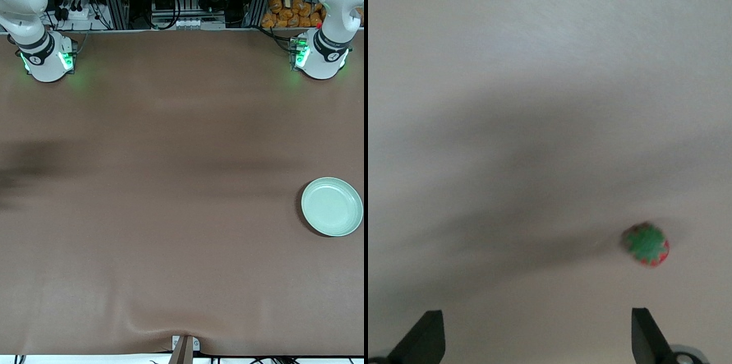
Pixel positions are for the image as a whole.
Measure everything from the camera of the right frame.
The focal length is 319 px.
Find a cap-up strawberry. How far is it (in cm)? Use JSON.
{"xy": [646, 245], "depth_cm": 25.1}
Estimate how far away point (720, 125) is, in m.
0.225
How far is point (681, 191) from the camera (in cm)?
24.3
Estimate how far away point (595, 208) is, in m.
0.248
